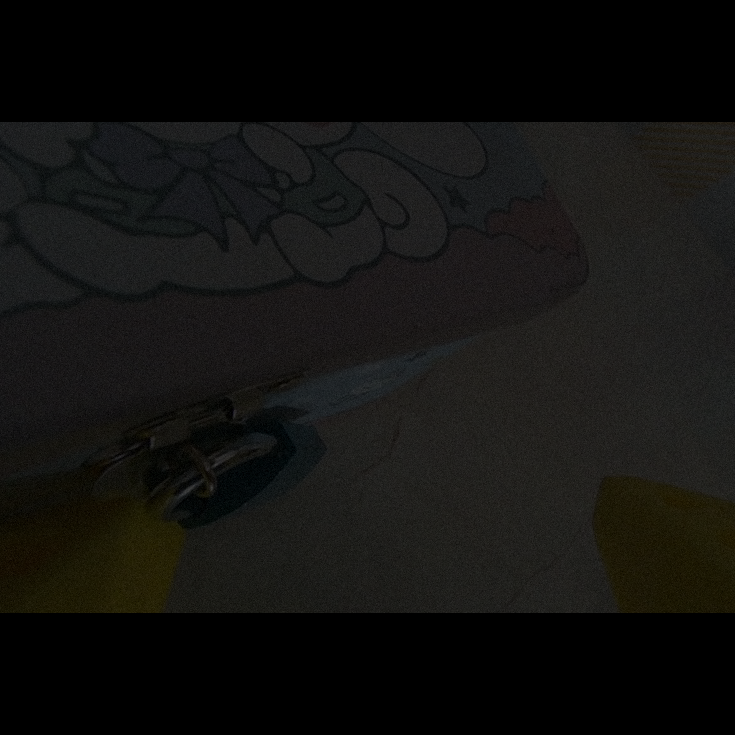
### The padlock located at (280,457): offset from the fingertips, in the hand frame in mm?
left 18 millimetres, up 15 millimetres, back 4 millimetres

